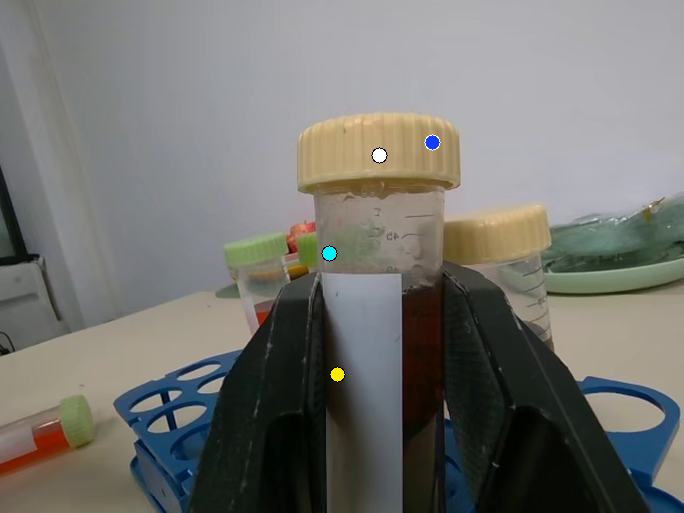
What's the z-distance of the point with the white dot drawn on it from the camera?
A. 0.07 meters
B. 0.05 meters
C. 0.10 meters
A
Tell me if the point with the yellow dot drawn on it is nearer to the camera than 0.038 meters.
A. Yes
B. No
B
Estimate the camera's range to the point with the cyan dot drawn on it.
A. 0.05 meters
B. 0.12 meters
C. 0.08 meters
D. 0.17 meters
C
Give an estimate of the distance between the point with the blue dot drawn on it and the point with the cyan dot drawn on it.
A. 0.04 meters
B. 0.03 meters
B
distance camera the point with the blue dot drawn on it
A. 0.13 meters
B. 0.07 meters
B
